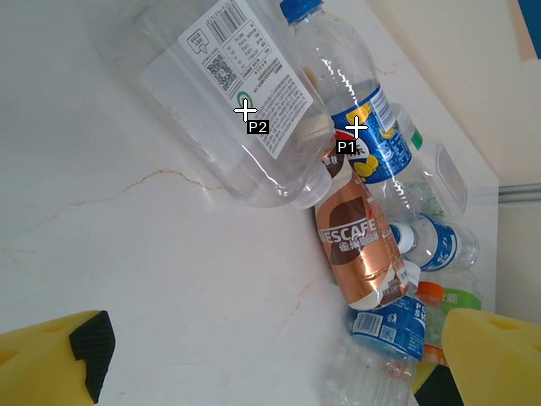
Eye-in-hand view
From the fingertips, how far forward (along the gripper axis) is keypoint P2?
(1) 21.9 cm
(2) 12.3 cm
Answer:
2
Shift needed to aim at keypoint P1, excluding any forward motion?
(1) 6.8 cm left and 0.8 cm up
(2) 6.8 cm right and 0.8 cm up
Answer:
2
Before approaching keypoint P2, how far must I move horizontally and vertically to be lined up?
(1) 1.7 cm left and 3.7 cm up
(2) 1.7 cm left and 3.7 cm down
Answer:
1
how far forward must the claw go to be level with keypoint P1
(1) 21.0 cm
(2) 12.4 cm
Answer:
1
